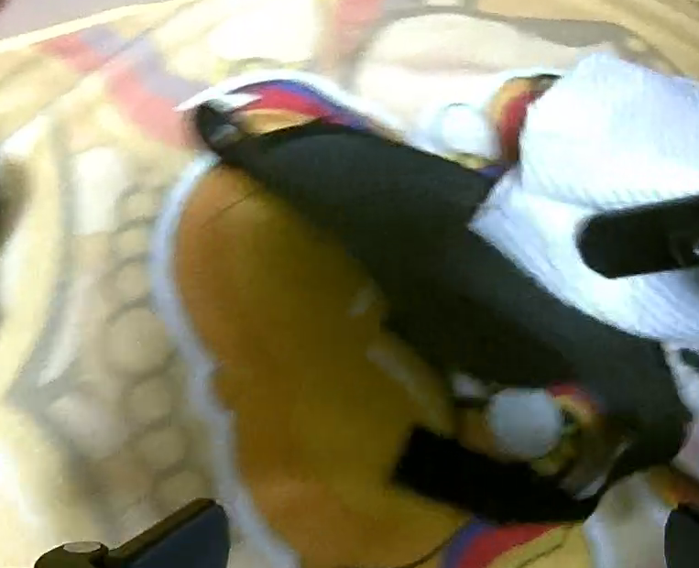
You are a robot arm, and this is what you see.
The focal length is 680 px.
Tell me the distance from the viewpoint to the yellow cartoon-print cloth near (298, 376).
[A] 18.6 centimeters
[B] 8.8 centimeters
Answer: [A]
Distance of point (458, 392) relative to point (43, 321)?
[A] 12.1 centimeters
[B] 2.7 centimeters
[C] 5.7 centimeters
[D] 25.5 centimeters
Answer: [A]
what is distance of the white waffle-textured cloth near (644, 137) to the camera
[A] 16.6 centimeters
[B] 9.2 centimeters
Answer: [A]
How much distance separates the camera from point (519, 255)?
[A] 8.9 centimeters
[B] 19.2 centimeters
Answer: [B]
